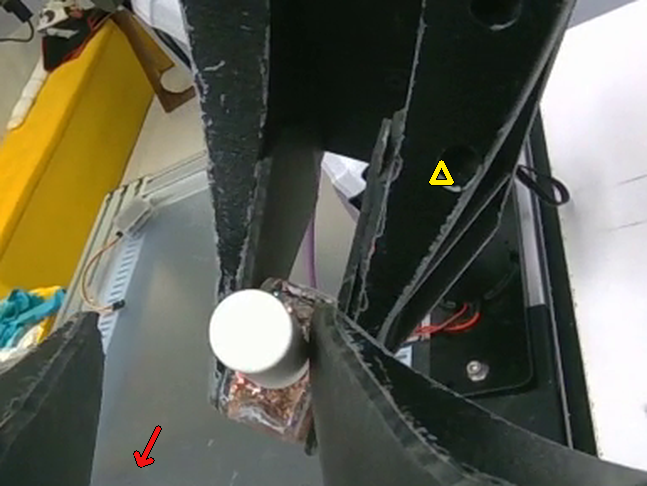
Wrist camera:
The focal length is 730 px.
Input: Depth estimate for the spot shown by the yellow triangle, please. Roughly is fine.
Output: 15 centimeters
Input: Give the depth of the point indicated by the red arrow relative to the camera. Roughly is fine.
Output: 62 centimeters
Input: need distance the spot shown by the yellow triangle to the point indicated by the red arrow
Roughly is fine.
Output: 55 centimeters
